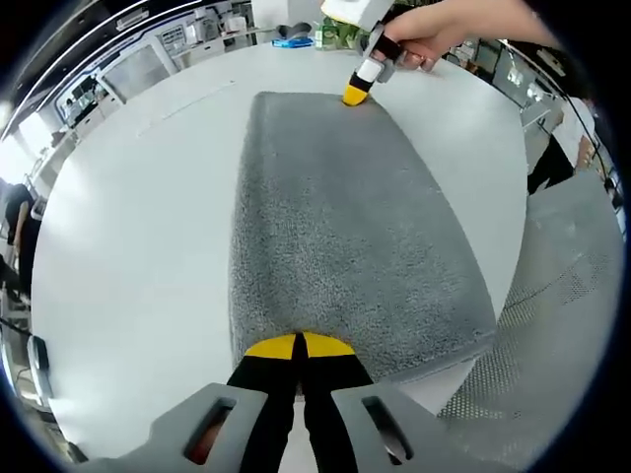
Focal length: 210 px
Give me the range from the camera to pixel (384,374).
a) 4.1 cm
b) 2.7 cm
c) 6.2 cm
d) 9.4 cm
d) 9.4 cm
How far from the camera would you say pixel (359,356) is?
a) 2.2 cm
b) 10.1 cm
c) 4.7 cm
b) 10.1 cm
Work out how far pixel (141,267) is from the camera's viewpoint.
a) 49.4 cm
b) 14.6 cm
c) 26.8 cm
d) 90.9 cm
b) 14.6 cm
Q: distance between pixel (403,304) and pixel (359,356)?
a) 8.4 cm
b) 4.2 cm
b) 4.2 cm
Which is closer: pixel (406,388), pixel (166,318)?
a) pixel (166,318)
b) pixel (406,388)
b) pixel (406,388)
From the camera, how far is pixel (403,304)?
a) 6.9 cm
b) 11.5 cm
b) 11.5 cm
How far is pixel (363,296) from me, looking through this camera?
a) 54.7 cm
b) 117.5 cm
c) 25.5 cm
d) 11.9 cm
d) 11.9 cm
